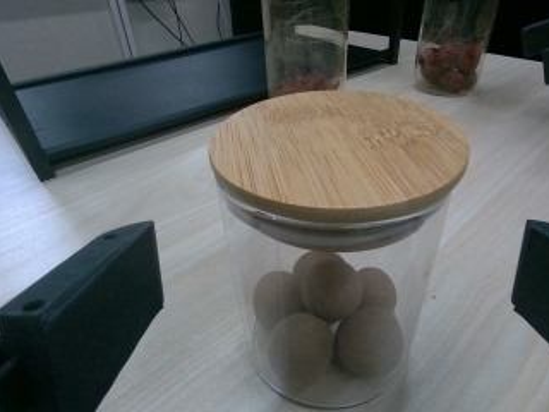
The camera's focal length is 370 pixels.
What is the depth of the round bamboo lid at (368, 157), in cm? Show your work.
True span ≈ 6.3 cm
Edge pixels: (210, 157), (467, 157)
Span in pixels = 467 - 210 = 257 px
Depth = focal length * true span / span in pixels = 370 * 6.3 / 257 = 9.1 cm
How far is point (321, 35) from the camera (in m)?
0.27
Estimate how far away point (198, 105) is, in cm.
34.0
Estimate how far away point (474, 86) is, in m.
0.37
